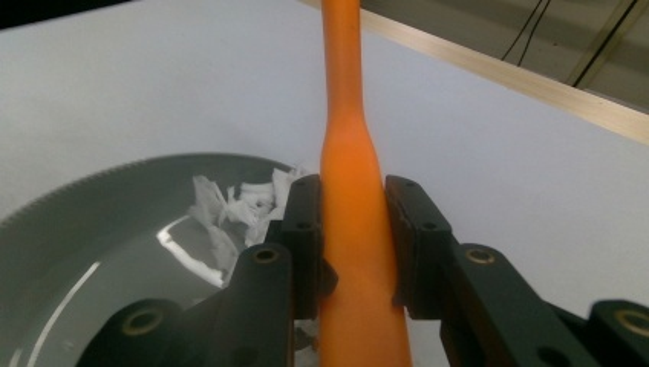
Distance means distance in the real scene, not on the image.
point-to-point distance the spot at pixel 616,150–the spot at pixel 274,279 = 30 cm
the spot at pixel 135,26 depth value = 34 cm
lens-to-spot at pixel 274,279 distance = 6 cm
